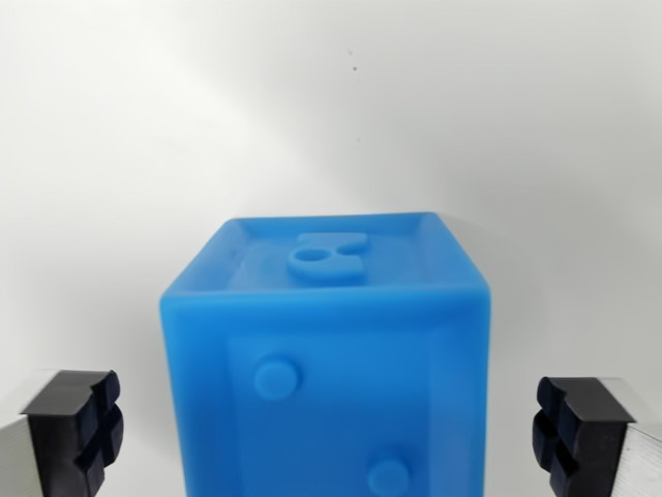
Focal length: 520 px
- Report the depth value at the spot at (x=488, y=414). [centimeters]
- I'd say 14.9 centimeters.
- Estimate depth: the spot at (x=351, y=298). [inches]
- Roughly 3.4 inches from the viewpoint.
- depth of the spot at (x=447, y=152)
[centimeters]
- Looks like 13.0 centimeters.
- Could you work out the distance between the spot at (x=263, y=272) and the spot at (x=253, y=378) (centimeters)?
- 2.0 centimeters or so.
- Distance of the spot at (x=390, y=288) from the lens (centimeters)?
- Depth: 8.9 centimeters.
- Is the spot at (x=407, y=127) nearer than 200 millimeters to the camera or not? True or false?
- True
